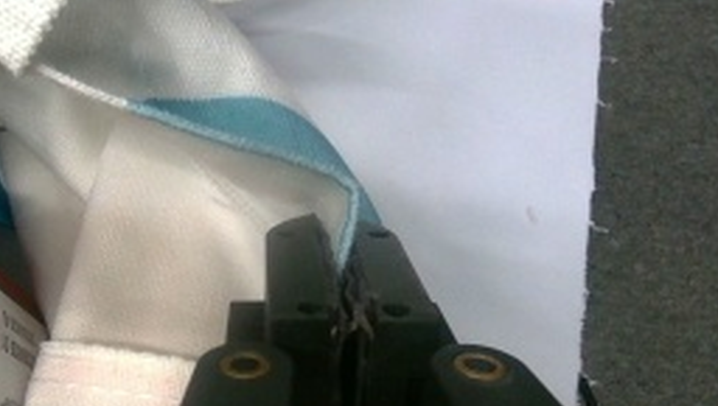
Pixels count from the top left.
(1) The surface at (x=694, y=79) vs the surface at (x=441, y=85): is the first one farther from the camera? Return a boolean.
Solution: true
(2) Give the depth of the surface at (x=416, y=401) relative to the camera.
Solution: 7.8 cm
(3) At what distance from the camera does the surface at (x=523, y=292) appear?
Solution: 16.8 cm
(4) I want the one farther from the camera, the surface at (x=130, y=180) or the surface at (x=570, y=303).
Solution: the surface at (x=570, y=303)
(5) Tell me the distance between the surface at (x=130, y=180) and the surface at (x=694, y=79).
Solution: 112.5 cm
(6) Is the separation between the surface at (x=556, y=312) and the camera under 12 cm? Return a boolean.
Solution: false
